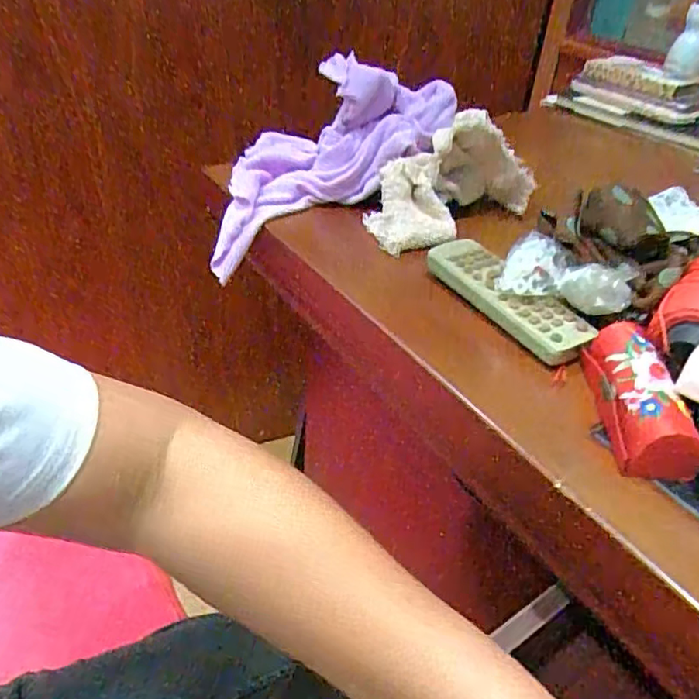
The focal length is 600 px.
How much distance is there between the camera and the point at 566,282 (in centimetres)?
35.7

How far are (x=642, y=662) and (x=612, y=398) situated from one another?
0.121 meters

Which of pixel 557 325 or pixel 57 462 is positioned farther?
pixel 557 325

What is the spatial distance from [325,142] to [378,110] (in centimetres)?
5.0

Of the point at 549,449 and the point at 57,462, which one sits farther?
the point at 549,449

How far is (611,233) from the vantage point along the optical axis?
35.4cm

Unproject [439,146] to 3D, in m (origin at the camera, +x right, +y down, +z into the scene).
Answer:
(0.068, -0.155, 0.458)

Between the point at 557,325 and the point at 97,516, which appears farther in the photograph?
the point at 557,325

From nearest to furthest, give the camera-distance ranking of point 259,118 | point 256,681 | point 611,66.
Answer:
point 256,681
point 259,118
point 611,66

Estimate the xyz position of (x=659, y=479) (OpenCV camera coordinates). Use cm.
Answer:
(14.5, 6.1, 28.1)

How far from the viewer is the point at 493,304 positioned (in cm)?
37.2

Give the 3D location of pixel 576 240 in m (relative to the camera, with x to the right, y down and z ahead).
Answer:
(0.137, -0.066, 0.363)

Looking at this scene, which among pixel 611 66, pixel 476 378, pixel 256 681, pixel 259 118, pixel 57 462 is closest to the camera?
pixel 57 462

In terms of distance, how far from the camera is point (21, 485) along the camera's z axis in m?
0.255

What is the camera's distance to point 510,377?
34.4 centimetres

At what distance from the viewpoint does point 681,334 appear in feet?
1.032

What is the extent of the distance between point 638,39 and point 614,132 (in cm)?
29.5

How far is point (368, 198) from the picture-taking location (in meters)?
0.481

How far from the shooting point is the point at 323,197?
19.37 inches

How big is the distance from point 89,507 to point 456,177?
0.353 metres

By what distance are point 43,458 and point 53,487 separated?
1.6cm

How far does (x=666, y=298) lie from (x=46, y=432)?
31.6cm

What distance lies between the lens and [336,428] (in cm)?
46.3
